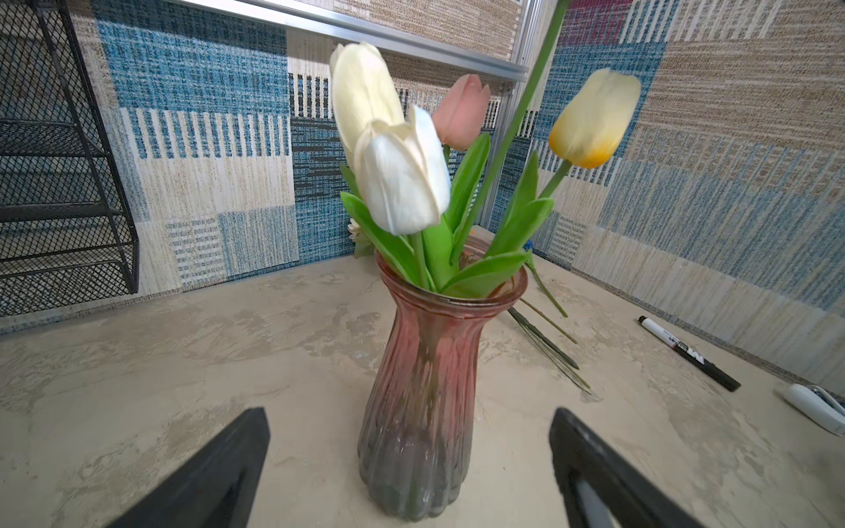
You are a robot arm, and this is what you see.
lateral/vertical alignment correction for the yellow tulip at pixel (588, 130) Answer: 3.5 inches to the right / 2.9 inches up
Relative to the hand, does the pink tulip at pixel (462, 111) fall on the left or right? Answer: Right
Up-down offset from the TCP line to the pink tulip at pixel (462, 111), per the wrist camera? Answer: 3.2 inches up
How much further along its pointing direction must the tool tip go to reach the level of the pink tulip at pixel (462, 111)? Answer: 5.7 inches
